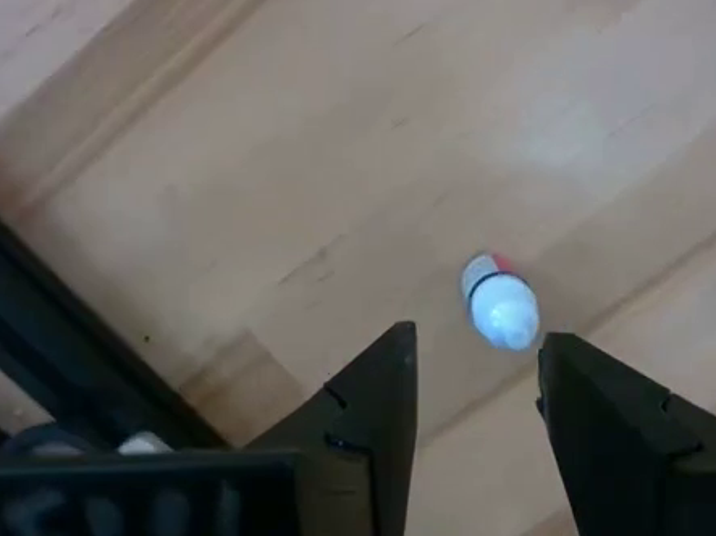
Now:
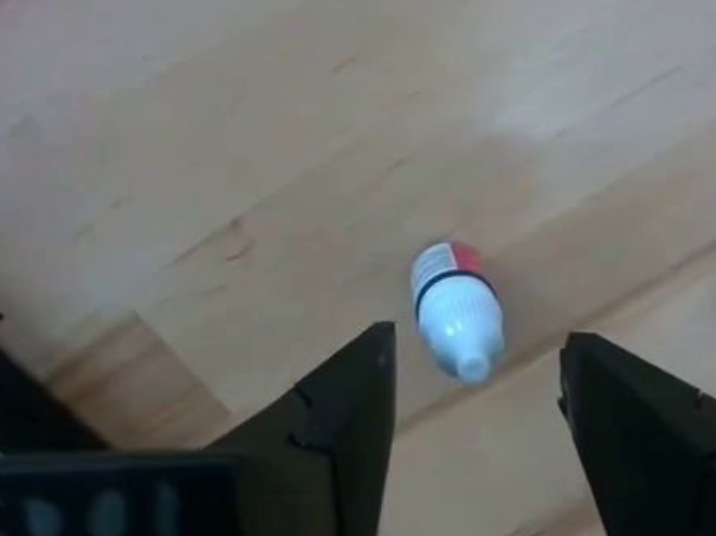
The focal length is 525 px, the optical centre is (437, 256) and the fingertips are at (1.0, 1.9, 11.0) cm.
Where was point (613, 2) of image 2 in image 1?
[601, 56]
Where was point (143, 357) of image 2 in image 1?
[253, 365]
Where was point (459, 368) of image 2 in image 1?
[509, 356]
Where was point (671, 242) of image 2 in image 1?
[675, 239]
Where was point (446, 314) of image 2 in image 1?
[491, 310]
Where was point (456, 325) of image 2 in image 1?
[500, 319]
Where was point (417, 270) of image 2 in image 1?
[466, 277]
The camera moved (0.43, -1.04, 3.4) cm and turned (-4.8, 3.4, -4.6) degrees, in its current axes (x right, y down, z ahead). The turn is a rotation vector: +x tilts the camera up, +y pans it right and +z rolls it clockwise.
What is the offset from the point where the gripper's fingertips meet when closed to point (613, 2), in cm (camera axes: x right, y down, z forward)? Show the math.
Match in image 1: (601, 56)
Lens distortion: small
With the camera's turn undone = (601, 56) rotated by (4.8, -3.4, 4.6) degrees = (590, 21)
Parallax in x = 590 - 613 = -23 px
Pixels from centre = 590 - 437 = 153 px
Depth = (focal length · move right - pixels from centre · move ahead) / parallax = (525 · 0.43 - 153 · 3.4) / (-23) = (225.75 - 520.2) / (-23) = -294.45 / (-23) = 12.8 cm
Right of the camera = (x - centre x) · depth / focal length = (613 - 437) · 12.8 / 525 = 4.3 cm
Down from the camera = (y - centre y) · depth / focal length = (2 - 256) · 12.8 / 525 = -6.2 cm
Offset = (right, down, depth) - fingertips = (4.3, -6.2, 12.8) - (1.0, 1.9, 11.0) = (3.3, -8.1, 1.8) cm
If I closed now, would that point be between the fingertips? no
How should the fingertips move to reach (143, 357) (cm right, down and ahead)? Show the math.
Match in image 1: (253, 365)
Lens distortion: small
With the camera's turn undone = (253, 365) rotated by (4.8, -3.4, 4.6) degrees = (213, 305)
Parallax in x = 213 - 143 = 70 px
Pixels from centre = 213 - 437 = -224 px
Depth = (focal length · move right - pixels from centre · move ahead) / parallax = (525 · 0.43 - (-224) · 3.4) / 70 = (225.75 - (-761.6)) / 70 = 987.35 / 70 = 14.1 cm
Right of the camera = (x - centre x) · depth / focal length = (143 - 437) · 14.1 / 525 = -7.9 cm
Down from the camera = (y - centre y) · depth / focal length = (357 - 256) · 14.1 / 525 = 2.7 cm
Offset = (right, down, depth) - fingertips = (-7.9, 2.7, 14.1) - (1.0, 1.9, 11.0) = (-8.9, 0.8, 3.1) cm
If I closed now, would that point be between the fingertips? no
